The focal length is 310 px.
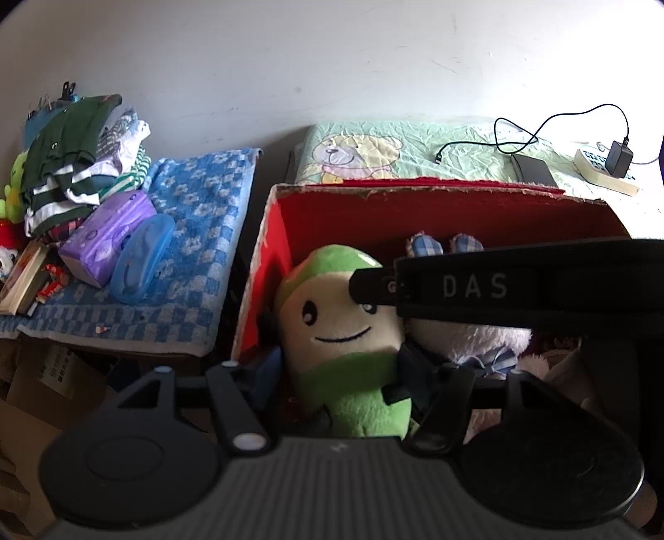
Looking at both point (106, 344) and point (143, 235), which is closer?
point (106, 344)

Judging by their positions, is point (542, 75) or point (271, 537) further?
point (542, 75)

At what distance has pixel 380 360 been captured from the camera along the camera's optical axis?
14.5 cm

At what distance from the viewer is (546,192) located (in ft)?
0.66

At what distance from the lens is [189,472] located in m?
0.05

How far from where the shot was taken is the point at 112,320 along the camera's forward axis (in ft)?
1.01

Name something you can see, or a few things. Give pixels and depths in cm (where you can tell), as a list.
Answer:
- power strip [605,175]
- bear-print cloth [415,154]: 47.3 cm
- blue case [143,260]: 33.5 cm
- blue checked towel [199,232]: 39.4 cm
- purple tissue pack [113,232]: 34.2 cm
- red cardboard box [415,188]: 20.2 cm

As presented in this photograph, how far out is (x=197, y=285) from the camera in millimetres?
336

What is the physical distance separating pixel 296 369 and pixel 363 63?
55.0cm

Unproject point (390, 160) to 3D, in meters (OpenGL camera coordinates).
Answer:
(0.076, 0.182, -0.459)

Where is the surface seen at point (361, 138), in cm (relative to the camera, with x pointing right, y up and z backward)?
(3.5, 24.6, -51.3)

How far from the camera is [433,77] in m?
0.49

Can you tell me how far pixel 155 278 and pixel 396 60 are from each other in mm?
542

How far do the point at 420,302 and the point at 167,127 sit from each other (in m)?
0.72

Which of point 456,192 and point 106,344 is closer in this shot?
point 456,192

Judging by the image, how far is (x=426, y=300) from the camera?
7.9cm

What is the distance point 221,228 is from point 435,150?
0.37 metres

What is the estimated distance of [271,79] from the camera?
0.50m
